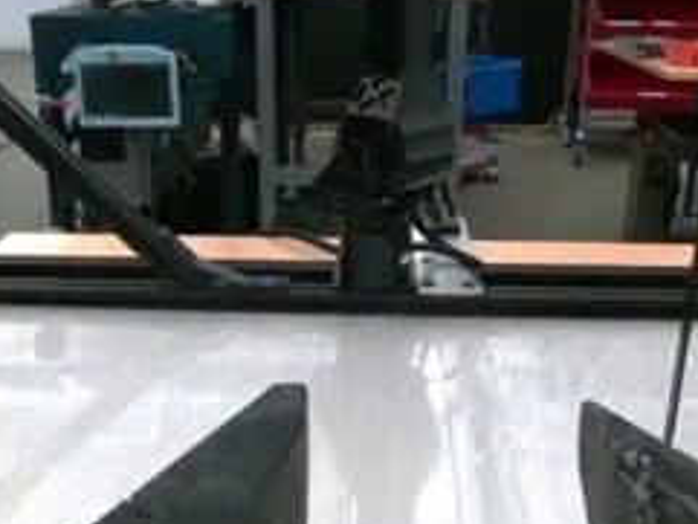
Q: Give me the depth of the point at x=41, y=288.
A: 0.71 m.
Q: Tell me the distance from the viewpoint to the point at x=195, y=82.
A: 2.63 m.
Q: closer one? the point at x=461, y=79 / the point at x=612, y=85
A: The point at x=461, y=79.
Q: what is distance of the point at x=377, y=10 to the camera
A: 0.66 m.
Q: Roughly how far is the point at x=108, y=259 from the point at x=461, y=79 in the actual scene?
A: 2.25 m.
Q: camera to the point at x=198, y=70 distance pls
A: 2.63 m.
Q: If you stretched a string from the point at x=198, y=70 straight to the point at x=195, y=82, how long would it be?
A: 0.03 m.
